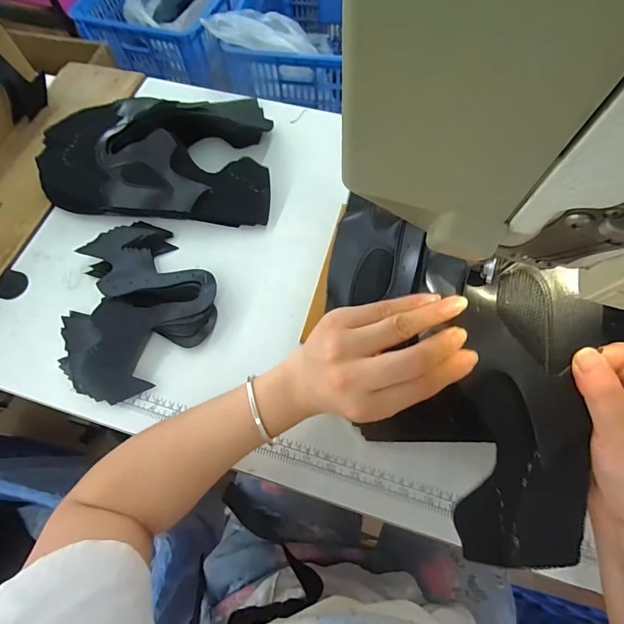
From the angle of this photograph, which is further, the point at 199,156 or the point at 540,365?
the point at 199,156

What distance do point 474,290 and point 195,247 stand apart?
1.232 feet

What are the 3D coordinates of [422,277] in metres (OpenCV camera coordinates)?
(0.079, -0.025, 0.273)

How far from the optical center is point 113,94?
2.046ft

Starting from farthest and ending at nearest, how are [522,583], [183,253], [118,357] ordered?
[522,583], [183,253], [118,357]

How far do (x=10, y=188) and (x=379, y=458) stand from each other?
629 millimetres

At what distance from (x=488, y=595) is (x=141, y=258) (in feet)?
2.068

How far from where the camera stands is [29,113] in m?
0.604

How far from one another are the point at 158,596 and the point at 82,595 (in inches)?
15.23

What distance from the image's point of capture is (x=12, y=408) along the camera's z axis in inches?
49.71

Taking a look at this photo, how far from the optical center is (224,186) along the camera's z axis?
0.511 meters

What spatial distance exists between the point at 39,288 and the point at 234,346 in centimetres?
26.9

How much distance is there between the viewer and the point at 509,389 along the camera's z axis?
0.255 m

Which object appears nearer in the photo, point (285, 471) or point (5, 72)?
point (285, 471)

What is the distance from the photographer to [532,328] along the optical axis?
9.94 inches

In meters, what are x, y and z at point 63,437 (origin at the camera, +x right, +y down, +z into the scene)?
(-0.944, 0.479, 1.437)

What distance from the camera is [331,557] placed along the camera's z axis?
52.1 centimetres

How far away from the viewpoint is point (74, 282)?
0.496m

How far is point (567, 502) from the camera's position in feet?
0.828

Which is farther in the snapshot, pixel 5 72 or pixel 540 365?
pixel 5 72

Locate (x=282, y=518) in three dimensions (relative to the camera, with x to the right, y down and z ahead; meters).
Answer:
(-0.044, 0.306, 0.561)

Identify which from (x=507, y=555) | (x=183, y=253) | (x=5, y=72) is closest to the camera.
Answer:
(x=507, y=555)

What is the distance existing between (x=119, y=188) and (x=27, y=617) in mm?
456
